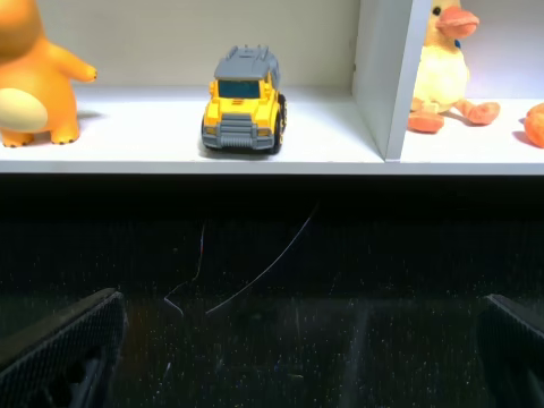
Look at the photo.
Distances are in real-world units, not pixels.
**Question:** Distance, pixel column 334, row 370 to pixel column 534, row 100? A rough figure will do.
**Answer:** ~38 centimeters

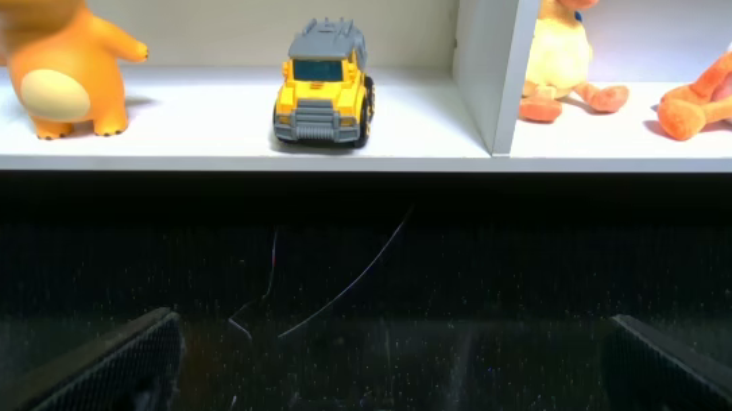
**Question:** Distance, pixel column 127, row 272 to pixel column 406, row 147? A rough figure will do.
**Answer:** ~24 centimeters

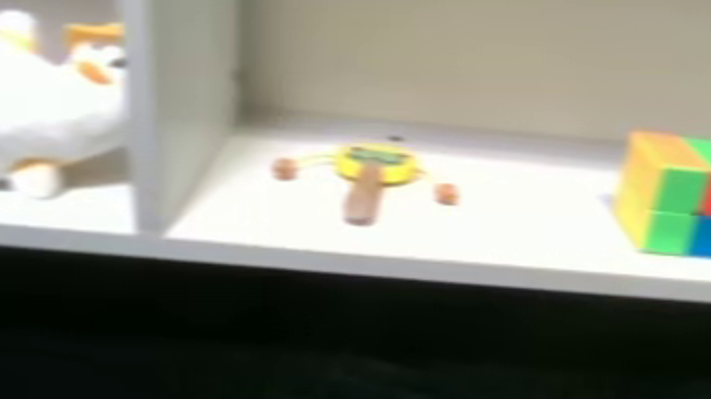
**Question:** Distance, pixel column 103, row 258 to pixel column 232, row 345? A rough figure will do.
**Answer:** ~14 centimeters

